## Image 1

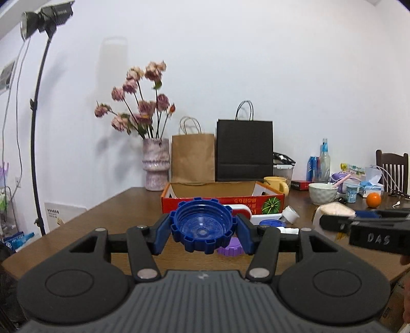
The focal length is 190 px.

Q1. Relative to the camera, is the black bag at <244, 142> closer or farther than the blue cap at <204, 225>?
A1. farther

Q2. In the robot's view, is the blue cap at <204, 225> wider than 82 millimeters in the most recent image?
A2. no

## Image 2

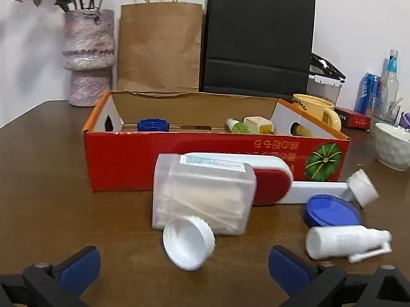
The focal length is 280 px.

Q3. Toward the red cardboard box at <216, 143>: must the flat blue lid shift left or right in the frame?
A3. left

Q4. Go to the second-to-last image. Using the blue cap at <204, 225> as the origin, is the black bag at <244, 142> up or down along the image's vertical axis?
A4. up

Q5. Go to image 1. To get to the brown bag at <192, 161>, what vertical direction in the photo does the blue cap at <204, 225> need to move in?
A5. up

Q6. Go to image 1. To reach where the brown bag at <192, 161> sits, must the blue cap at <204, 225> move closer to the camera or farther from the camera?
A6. farther

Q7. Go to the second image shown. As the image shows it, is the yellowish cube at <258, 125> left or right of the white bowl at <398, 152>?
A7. left

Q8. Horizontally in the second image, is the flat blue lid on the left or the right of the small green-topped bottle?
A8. right

